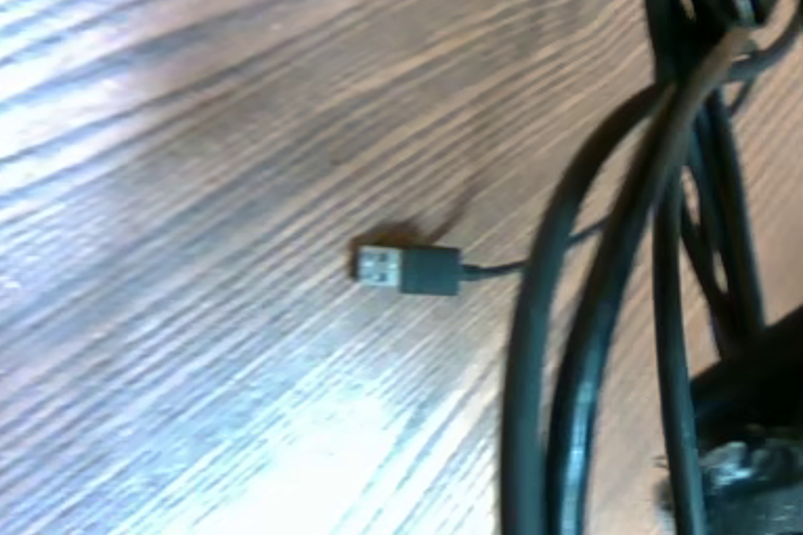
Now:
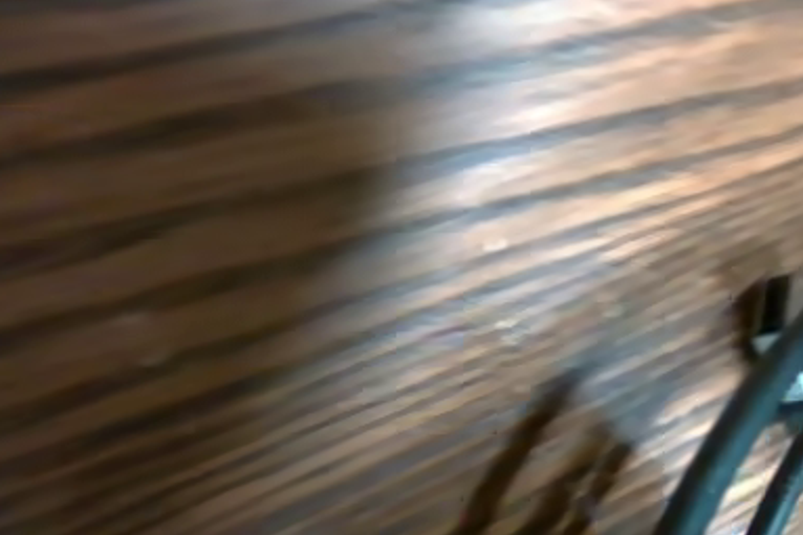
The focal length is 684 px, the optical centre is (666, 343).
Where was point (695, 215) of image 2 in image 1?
[45, 219]
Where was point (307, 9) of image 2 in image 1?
out of view
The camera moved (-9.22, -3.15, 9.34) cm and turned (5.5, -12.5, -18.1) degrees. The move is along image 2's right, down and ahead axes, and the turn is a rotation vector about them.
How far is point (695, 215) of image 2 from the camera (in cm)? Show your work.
In image 1: (45, 219)
Lens distortion: too large to triangulate
Depth ≈ 8.4 cm
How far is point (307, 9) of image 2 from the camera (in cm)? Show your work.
In image 1: out of view, so can't triangulate
Depth ≈ 5.5 cm
